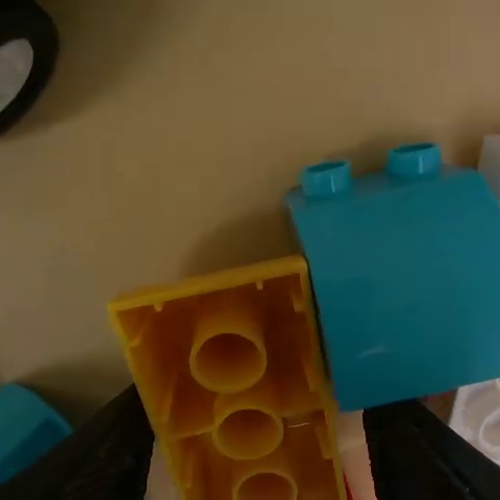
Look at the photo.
Q1. If the robot must leave behind whichever item appears nearer the top of the photo, which of the teal curved brick at 418,280 or the upturned yellow brick at 227,359 does it take?
A1. the upturned yellow brick

Q2. Suppose something hits the upturned yellow brick at 227,359 on the side opposite the teal curved brick at 418,280. Does the upturned yellow brick at 227,359 move left or right in the image?
A2. right

Q3. If a divider is placed between the upturned yellow brick at 227,359 and the teal curved brick at 418,280, on which side of it in the image does the upturned yellow brick at 227,359 end up, left or right?
A3. left

Q4. Cropping away the upper part of the picture bit by bit, which of the upturned yellow brick at 227,359 or the teal curved brick at 418,280 is the last to remain?
A4. the upturned yellow brick

